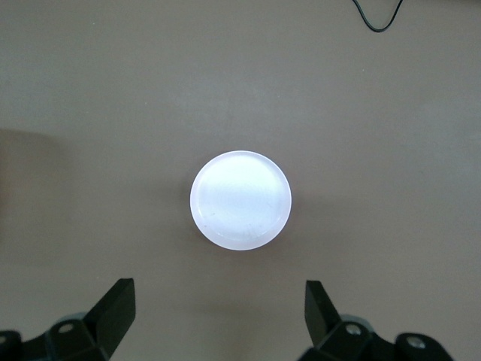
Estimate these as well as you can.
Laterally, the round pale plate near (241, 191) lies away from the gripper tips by thirteen millimetres to the right.
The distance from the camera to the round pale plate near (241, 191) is five hundred forty-seven millimetres.
